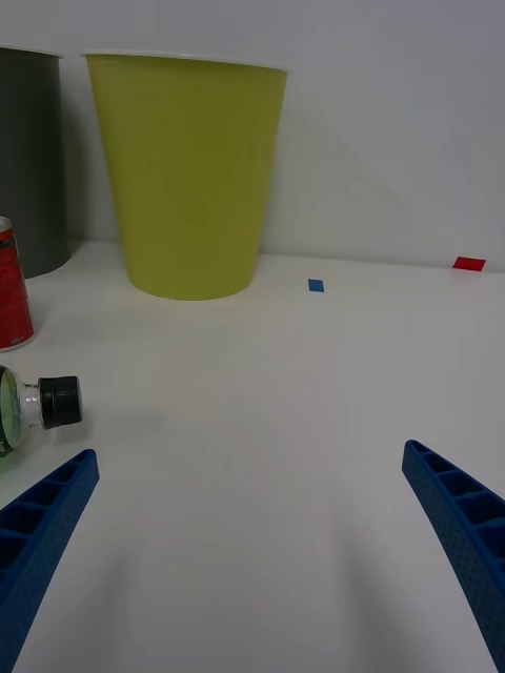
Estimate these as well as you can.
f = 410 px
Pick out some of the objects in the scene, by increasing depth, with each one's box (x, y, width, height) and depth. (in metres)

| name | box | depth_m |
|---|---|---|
| clear bottle with black cap | [0, 365, 82, 93] | 0.244 |
| yellow bin | [84, 52, 203, 248] | 0.368 |
| dark gray bin | [0, 47, 68, 231] | 0.434 |
| blue square sticker | [308, 279, 16, 13] | 0.526 |
| red square sticker | [452, 257, 34, 14] | 0.625 |

